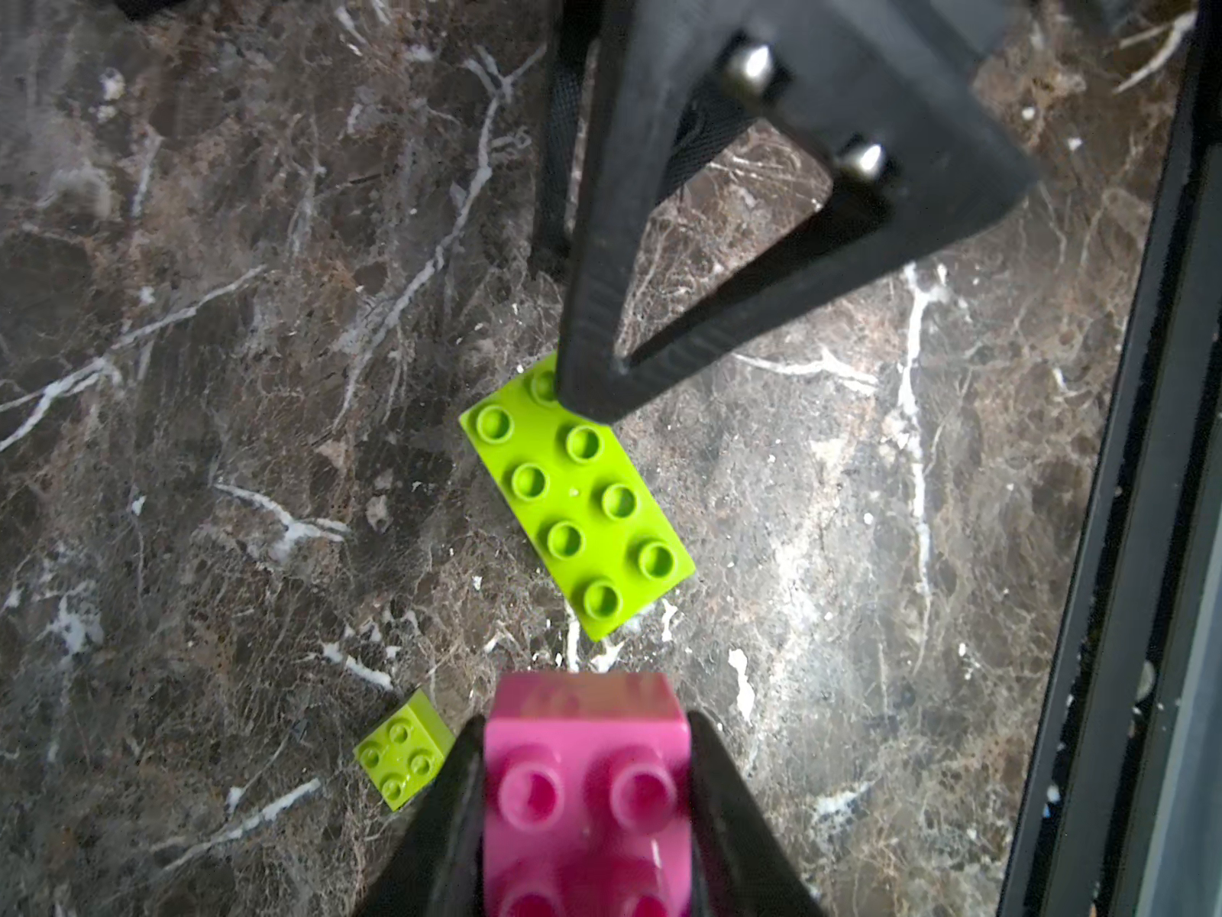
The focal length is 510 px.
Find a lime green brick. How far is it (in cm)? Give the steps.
Location: (575, 491)
Edges: (507, 384), (645, 607)
Size in pixels = sqrt((645 - 507)**2 + (607 - 384)**2) = 262 px
Actual size ~ 6.3 cm
Depth = focal length * actual size / size in pixels = 510 * 6.3 / 262 = 12.3 cm
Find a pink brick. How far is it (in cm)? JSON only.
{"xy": [585, 845], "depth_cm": 7.6}
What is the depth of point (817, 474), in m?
0.253
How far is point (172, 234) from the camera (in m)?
0.268
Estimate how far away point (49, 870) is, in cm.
24.8
